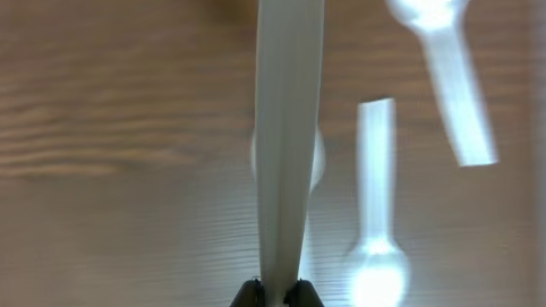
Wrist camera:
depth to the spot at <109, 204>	28.4 cm
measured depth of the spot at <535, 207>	27.7 cm
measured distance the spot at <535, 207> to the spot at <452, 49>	13.7 cm
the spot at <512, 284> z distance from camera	28.6 cm
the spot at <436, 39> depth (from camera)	26.3 cm
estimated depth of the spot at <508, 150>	27.2 cm
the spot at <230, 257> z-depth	28.7 cm
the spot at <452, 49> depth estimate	26.4 cm
